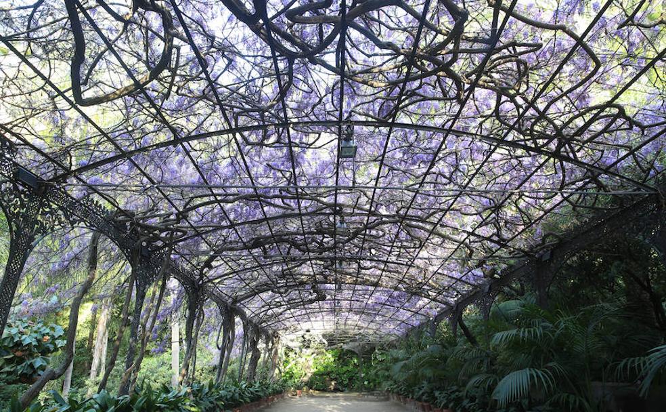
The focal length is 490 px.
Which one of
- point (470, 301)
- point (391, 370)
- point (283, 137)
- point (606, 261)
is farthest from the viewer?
point (391, 370)

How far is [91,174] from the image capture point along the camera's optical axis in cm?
636

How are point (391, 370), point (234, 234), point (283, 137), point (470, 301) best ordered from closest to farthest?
point (283, 137) → point (234, 234) → point (470, 301) → point (391, 370)

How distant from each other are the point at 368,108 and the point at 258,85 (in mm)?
1370

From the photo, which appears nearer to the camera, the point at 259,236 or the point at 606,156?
the point at 606,156

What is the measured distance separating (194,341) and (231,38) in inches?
275

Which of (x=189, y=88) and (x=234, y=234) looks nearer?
(x=189, y=88)

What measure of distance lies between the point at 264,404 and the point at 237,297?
373 centimetres

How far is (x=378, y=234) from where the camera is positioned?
9453mm

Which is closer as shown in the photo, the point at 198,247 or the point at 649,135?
the point at 649,135

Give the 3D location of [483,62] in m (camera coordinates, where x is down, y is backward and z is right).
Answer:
(-1.16, -3.98, 1.22)

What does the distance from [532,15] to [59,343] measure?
654cm

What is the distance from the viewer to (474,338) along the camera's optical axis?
11.3m

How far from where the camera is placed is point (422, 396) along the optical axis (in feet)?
40.2

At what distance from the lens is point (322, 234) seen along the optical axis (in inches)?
346

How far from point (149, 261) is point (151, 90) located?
3.67 m

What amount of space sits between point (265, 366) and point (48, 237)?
13.0 meters

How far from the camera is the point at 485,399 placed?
317 inches

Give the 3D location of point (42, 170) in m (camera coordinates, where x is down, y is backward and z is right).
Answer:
(-0.41, -5.64, -3.31)

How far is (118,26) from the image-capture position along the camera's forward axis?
462 cm

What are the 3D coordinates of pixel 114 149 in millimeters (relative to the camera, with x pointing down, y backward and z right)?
(-670, -5852, -2596)

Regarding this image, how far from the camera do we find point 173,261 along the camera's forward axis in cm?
859

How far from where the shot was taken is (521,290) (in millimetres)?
10930
